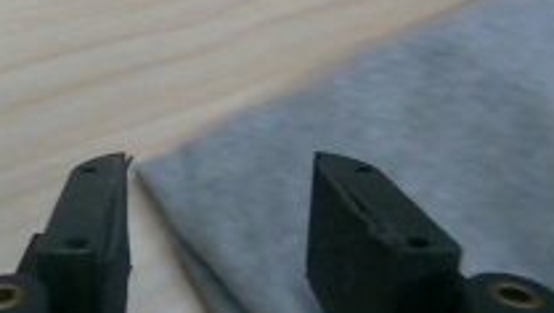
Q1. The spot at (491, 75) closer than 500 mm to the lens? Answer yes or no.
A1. yes

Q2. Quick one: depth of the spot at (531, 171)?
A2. 190 mm

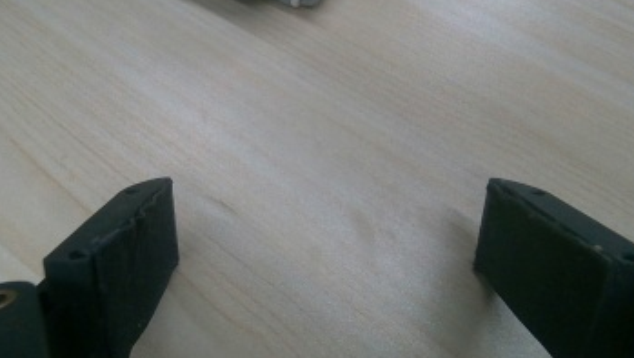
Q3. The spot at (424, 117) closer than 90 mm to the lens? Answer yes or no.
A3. no

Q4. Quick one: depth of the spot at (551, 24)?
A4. 143 mm

